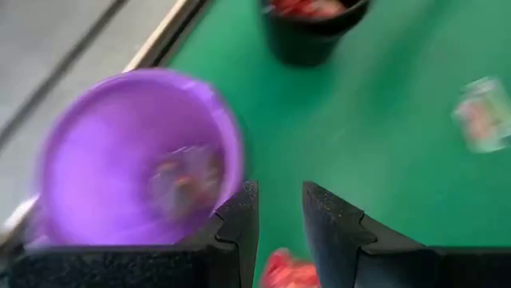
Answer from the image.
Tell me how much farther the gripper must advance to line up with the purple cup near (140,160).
192 millimeters.
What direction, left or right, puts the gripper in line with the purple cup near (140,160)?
Left.
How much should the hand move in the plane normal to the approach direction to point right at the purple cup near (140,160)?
Left 153 millimeters, down 67 millimeters.
